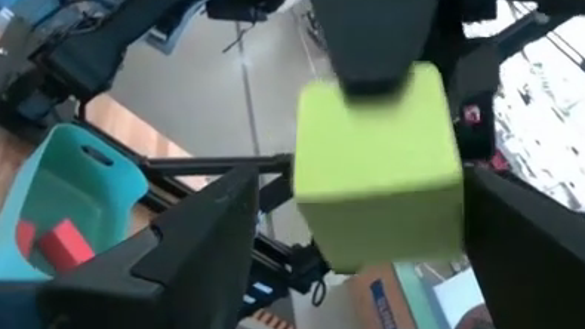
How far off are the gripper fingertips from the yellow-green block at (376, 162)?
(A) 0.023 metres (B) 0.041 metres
A
